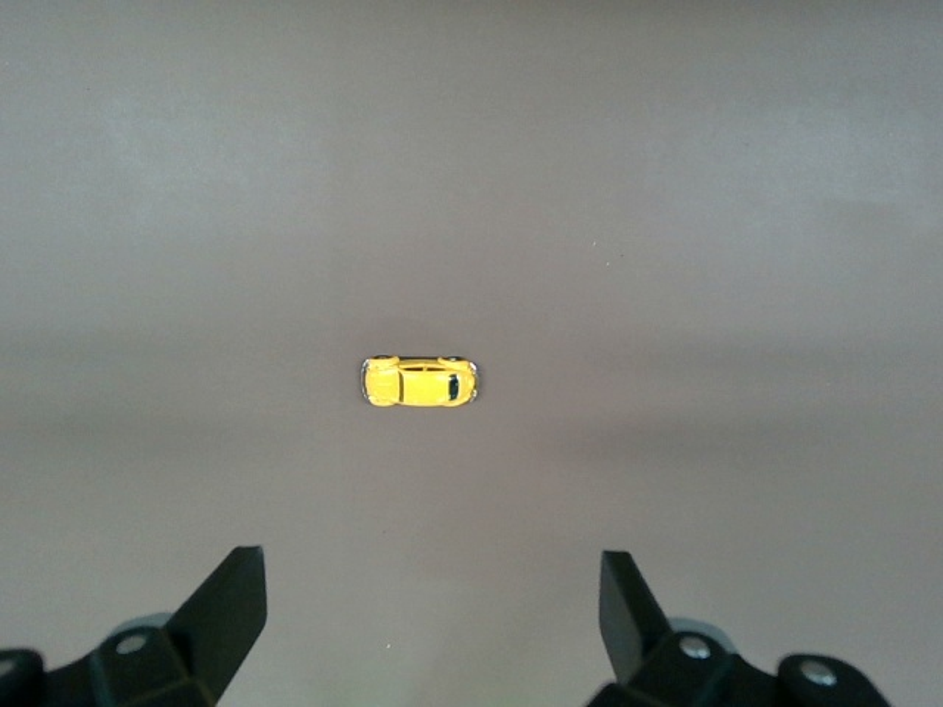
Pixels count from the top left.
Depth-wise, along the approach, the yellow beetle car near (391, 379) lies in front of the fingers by 37.9 centimeters.
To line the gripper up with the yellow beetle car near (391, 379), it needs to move 6.5 centimeters left.
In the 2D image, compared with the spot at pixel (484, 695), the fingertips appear higher.
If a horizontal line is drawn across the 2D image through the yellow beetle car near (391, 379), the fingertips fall below it.
